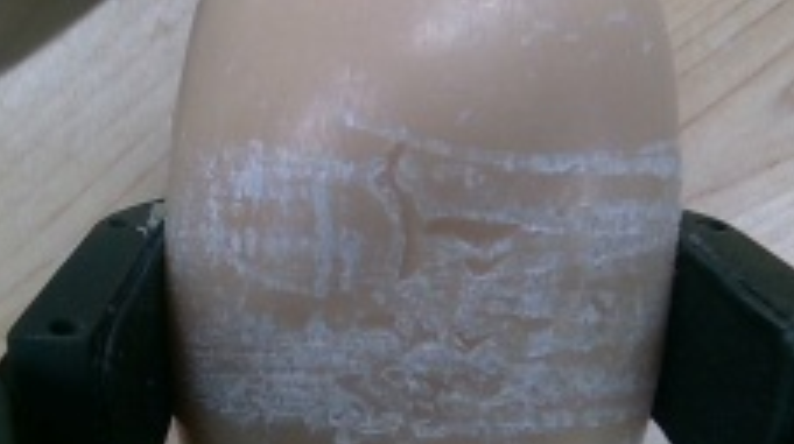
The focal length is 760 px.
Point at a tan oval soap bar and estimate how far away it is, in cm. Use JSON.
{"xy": [424, 166], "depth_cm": 6.8}
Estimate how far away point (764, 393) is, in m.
0.070
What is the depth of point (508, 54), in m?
0.066
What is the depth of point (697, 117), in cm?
13.5
